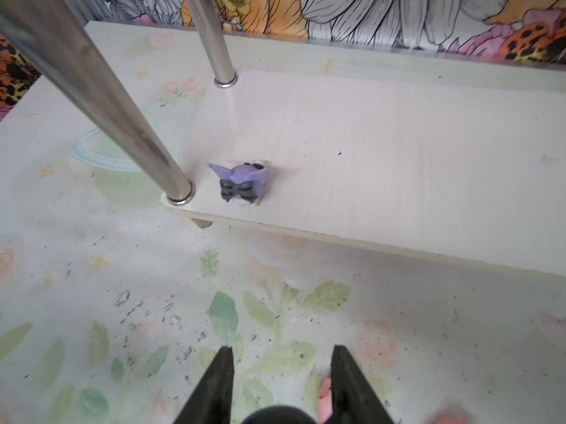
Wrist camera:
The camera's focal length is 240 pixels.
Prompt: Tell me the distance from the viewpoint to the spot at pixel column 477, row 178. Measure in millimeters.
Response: 230 mm

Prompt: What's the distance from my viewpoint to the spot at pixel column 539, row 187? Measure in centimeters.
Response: 22.1 cm

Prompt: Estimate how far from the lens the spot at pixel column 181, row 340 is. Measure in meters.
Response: 0.250 m

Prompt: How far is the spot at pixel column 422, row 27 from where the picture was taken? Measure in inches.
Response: 16.1 in

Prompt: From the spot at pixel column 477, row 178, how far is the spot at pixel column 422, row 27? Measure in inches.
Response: 12.4 in

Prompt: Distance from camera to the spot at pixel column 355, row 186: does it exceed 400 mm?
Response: No

